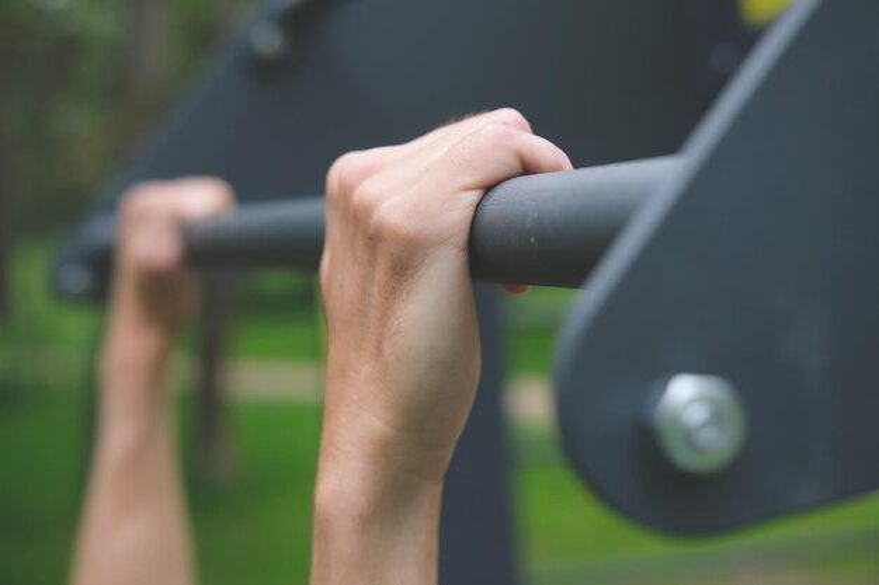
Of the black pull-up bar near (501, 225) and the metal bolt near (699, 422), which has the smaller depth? metal bolt
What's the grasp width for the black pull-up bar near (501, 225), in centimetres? 3.3
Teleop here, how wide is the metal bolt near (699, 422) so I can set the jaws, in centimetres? 3.1
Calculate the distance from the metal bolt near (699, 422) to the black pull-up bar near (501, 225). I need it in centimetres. 15.6
